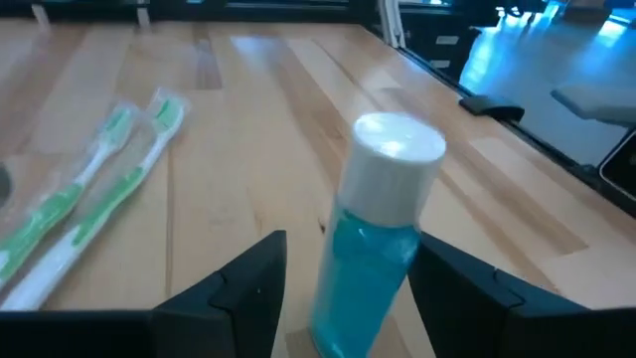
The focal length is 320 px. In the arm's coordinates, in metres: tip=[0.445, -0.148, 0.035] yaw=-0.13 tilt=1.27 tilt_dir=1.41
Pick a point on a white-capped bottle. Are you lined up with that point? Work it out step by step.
White-capped bottle: pixel (378, 239)
Spot straight below the gripper: (349, 238)
Gap right in the image ≈ 0.002 m
Gap up in the image ≈ -0.021 m
Image right, in the arm's axes = (cos(yaw), sin(yaw)) = (cos(-0.13), sin(-0.13)) = (0.992, -0.130)
Image up, in the arm's axes = (-sin(yaw), cos(yaw)) = (0.130, 0.992)
Move = gap right × image right + gap up × image up = 0.002 × (0.992, -0.130) + (-0.021) × (0.130, 0.992) = (-0.001, -0.021) m
New position = tip + move = (0.445, -0.148) + (-0.001, -0.021) = (0.444, -0.169) m
Distance to move = √((-0.001)² + (-0.021)²) = 0.021 m
Lined up (within 0.02 m)? 0.021 ≥ 0.02, so no
